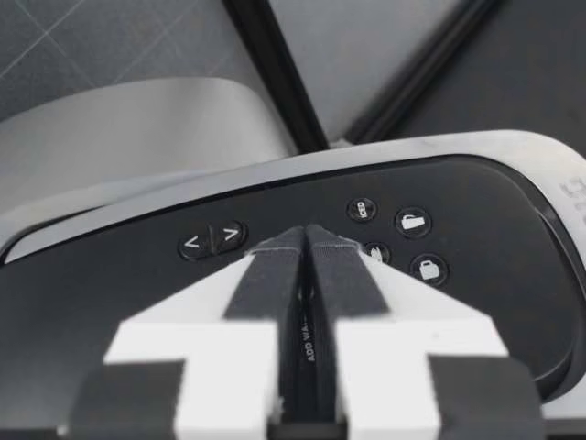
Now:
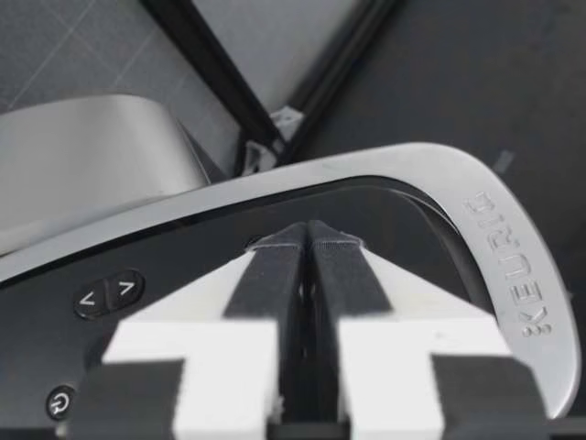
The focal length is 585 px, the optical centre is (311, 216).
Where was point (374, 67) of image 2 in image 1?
[416, 127]
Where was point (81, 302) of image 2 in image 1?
[186, 244]
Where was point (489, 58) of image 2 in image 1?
[528, 125]
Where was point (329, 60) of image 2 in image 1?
[373, 117]
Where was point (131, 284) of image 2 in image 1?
[235, 232]
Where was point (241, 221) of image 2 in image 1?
[339, 185]
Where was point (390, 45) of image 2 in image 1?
[433, 108]
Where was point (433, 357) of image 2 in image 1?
on the gripper
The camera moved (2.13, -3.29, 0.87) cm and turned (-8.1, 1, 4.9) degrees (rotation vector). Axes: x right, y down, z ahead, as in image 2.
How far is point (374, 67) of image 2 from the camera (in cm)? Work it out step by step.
Match in image 1: (416, 127)
Lens distortion: small
Without the rotation = (416, 127) rotated by (8.1, -1, -4.9) degrees = (397, 32)
Shift in y = 32 − 67 = -35 px
Pixels from centre = 32 − 216 = -184 px
Depth = (focal length × move down − pixels from centre × move ahead) ÷ shift = (585 × (-3.29) − (-184) × 0.87) ÷ (-35) = (-1924.65 − (-160.08)) ÷ (-35) = -1764.57 ÷ (-35) = 50.4 cm
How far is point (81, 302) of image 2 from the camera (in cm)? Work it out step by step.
Match in image 1: (186, 244)
Lens distortion: small
Without the rotation = (186, 244) rotated by (8.1, -1, -4.9) degrees = (174, 172)
Shift in y = 172 − 302 = -130 px
Pixels from centre = 172 − 216 = -44 px
Depth = (focal length × move down − pixels from centre × move ahead) ÷ shift = (585 × (-3.29) − (-44) × 0.87) ÷ (-130) = (-1924.65 − (-38.28)) ÷ (-130) = -1886.37 ÷ (-130) = 14.5 cm
